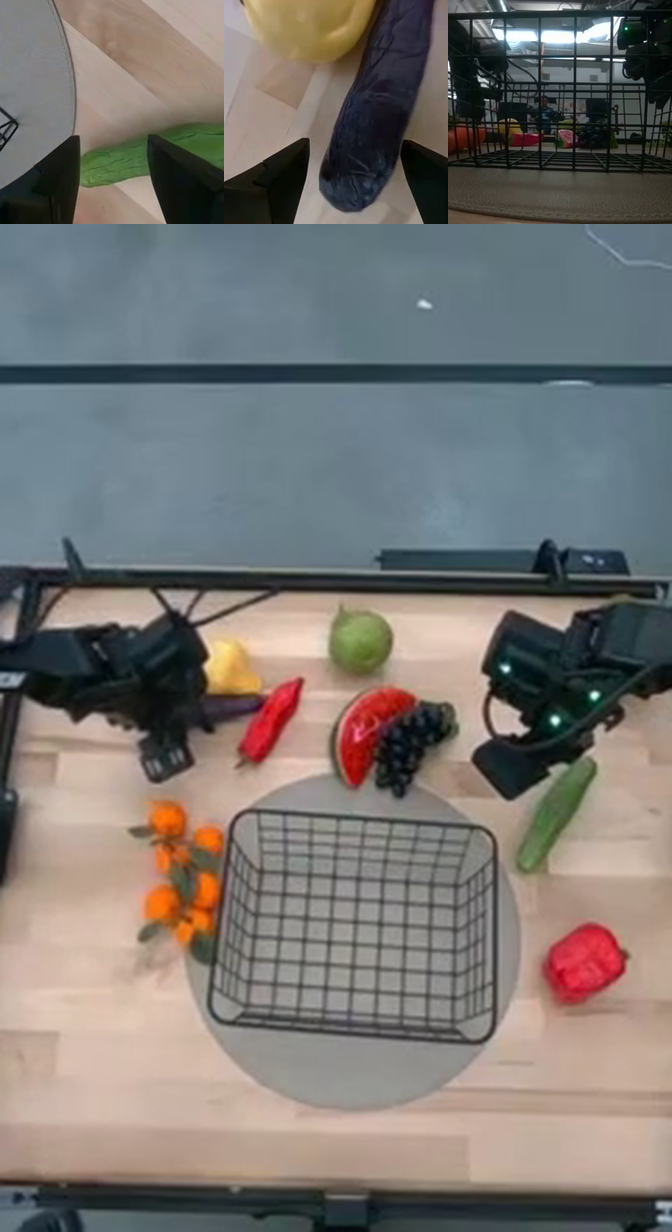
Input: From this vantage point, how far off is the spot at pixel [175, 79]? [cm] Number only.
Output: 19.4
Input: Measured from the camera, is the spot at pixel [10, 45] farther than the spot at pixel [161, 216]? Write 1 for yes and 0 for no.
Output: 0
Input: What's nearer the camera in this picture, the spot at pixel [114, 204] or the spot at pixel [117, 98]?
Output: spot at pixel [117, 98]
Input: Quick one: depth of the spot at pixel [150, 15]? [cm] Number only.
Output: 18.1
